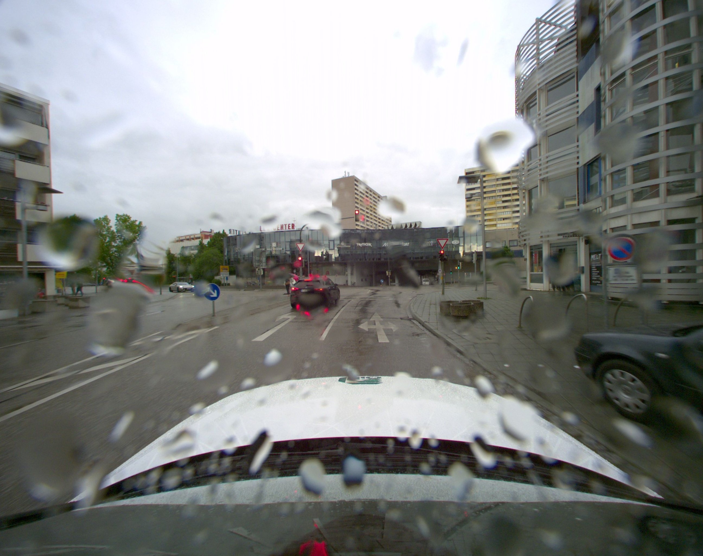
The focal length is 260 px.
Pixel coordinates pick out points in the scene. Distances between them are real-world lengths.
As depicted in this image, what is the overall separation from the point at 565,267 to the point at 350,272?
185 feet

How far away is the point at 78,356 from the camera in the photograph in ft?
16.9

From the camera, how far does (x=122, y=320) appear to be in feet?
34.1

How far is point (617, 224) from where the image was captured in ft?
29.7

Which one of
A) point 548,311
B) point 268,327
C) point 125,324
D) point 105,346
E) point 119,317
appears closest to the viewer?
point 105,346

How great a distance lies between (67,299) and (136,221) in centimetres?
1826

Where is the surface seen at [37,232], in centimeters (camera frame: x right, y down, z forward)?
(-2376, -321, 1957)

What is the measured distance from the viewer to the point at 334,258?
57.5m

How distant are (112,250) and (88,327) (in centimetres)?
2723

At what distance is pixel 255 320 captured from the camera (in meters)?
9.21

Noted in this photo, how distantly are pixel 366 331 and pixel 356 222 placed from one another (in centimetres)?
1395

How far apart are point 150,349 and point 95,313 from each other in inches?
488

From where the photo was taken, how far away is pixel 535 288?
61.0ft

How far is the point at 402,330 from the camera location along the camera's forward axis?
730cm

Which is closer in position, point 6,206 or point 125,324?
point 125,324

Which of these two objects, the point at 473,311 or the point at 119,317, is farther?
the point at 119,317

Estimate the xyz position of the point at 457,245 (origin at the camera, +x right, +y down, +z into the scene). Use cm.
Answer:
(2216, -668, 5752)

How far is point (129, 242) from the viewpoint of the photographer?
29.7 meters

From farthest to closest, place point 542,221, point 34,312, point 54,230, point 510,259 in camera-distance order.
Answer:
point 510,259 → point 54,230 → point 542,221 → point 34,312

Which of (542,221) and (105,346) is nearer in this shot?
(105,346)

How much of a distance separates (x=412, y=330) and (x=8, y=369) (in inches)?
317

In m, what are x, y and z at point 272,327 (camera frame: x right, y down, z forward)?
(-2.45, 1.45, 7.68)

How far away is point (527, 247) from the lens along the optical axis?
1922cm
